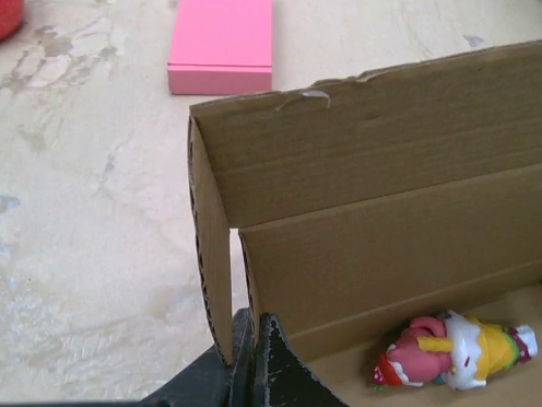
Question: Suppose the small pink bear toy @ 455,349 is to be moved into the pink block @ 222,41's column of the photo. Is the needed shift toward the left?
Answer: Yes

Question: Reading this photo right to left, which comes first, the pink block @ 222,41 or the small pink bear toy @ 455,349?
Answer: The small pink bear toy

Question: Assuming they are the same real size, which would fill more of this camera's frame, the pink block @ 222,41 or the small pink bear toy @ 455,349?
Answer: The small pink bear toy

